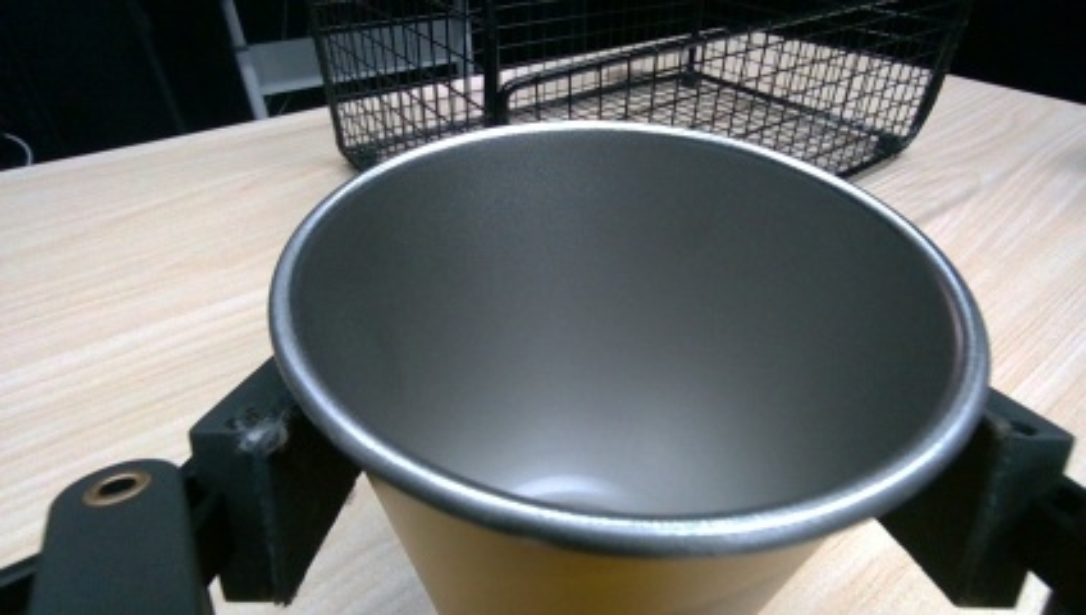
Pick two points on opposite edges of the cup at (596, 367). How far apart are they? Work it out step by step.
Physical span ~ 7.2 cm
Edges: (280, 367), (987, 367)
Span in pixels = 987 - 280 = 707 px
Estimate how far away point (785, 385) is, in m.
0.09
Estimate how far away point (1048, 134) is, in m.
0.40
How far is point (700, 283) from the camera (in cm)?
10.3
